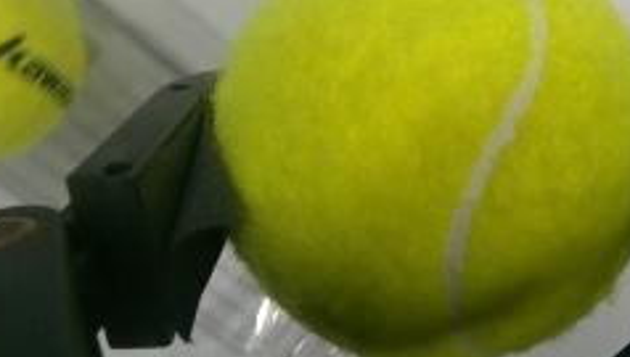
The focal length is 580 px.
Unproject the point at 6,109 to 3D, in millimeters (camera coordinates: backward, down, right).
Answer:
(-155, -18, -76)

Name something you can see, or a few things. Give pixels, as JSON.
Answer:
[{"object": "held tennis ball", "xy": [438, 138]}]

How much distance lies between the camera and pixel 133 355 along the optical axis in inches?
9.73

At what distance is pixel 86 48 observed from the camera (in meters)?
0.21

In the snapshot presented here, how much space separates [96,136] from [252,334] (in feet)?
0.32

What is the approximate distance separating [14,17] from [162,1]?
0.07m

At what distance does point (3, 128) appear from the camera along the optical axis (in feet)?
0.52

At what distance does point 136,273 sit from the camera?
79mm

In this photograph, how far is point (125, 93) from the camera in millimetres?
216

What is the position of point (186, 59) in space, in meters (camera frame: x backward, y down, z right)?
(-0.211, -0.043, -0.045)

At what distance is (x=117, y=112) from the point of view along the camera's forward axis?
0.22 meters

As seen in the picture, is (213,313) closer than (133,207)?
No

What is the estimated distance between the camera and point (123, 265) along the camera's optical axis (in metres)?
0.08

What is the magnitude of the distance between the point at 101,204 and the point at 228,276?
164 millimetres

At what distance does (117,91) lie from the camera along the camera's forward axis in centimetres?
21.6

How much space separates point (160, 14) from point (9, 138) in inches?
2.77
